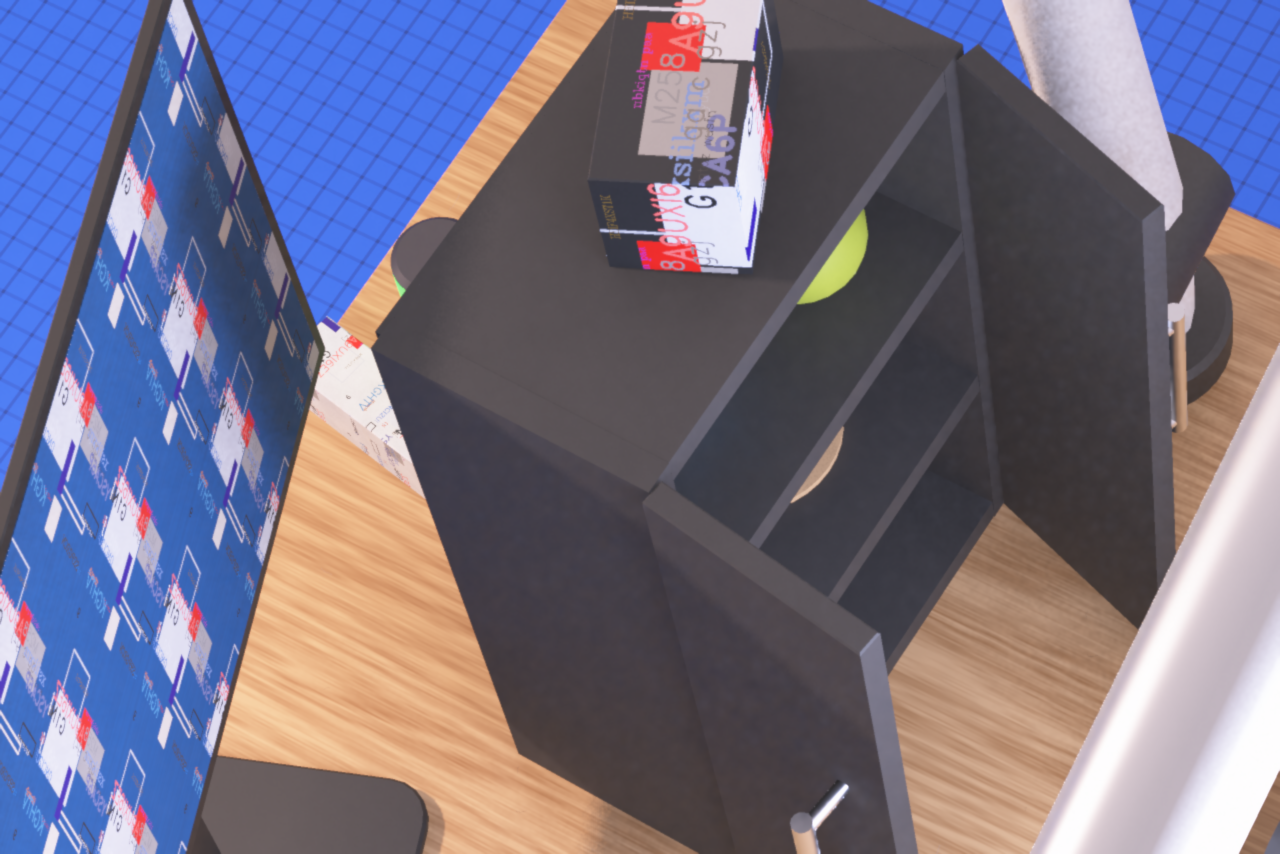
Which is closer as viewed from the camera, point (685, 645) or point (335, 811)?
point (685, 645)

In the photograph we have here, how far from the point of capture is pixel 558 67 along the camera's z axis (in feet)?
8.39

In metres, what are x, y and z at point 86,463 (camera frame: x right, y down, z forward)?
(-0.256, 0.017, 1.935)

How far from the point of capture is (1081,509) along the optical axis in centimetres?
226.3

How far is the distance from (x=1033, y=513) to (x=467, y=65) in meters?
1.20

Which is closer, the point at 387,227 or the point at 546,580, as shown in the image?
the point at 546,580

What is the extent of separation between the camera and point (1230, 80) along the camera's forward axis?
332.9 centimetres

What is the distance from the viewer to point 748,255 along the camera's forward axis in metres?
1.92

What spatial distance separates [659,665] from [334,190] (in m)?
1.38

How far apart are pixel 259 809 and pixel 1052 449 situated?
48.6cm

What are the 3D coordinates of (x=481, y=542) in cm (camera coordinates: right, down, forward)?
(-7.9, 5.7, 207.5)

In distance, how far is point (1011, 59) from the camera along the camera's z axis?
3.37 m

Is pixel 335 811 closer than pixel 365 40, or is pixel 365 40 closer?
pixel 335 811

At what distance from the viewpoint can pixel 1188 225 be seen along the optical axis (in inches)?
89.63

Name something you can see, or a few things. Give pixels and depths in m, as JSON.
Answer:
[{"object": "box", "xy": [686, 133], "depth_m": 1.884}]

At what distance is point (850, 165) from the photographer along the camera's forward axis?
1956 millimetres

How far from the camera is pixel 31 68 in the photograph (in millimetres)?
3484

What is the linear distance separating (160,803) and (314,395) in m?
0.39
